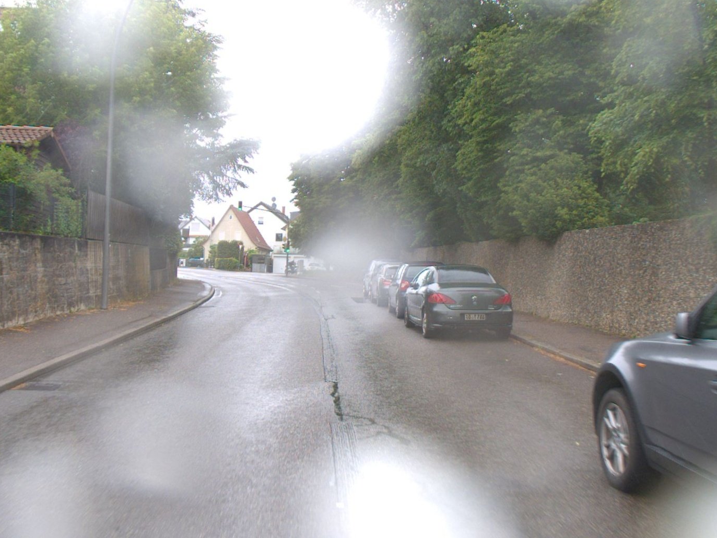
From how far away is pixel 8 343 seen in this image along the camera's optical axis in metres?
13.4

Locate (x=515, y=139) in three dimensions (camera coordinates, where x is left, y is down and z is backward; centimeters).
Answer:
(-456, -360, -2465)

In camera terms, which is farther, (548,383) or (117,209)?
(117,209)

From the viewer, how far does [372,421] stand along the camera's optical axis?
26.4ft

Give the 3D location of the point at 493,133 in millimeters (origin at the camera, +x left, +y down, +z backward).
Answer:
(-3968, -3791, -24911)

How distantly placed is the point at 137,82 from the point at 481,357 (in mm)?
15735

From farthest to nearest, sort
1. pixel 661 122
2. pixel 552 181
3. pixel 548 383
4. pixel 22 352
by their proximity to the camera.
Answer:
pixel 552 181 > pixel 661 122 > pixel 22 352 > pixel 548 383

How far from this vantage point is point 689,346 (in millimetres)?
5036

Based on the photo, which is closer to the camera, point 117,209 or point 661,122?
point 661,122

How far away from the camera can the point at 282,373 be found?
11274mm

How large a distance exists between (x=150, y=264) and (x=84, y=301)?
10400 millimetres

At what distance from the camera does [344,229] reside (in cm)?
7274

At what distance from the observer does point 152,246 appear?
3276 centimetres

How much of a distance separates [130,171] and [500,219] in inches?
459

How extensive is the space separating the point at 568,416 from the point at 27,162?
12.4m

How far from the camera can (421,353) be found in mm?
13953

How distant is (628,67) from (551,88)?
26.7ft

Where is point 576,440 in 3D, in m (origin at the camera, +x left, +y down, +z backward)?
(-1.89, 1.42, -7.40)

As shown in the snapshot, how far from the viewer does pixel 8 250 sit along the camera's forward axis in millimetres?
15564

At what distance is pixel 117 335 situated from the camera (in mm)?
16038

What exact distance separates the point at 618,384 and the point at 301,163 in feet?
197

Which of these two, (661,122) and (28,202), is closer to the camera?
(661,122)

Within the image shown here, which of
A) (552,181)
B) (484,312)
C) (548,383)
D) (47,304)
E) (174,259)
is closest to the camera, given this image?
(548,383)
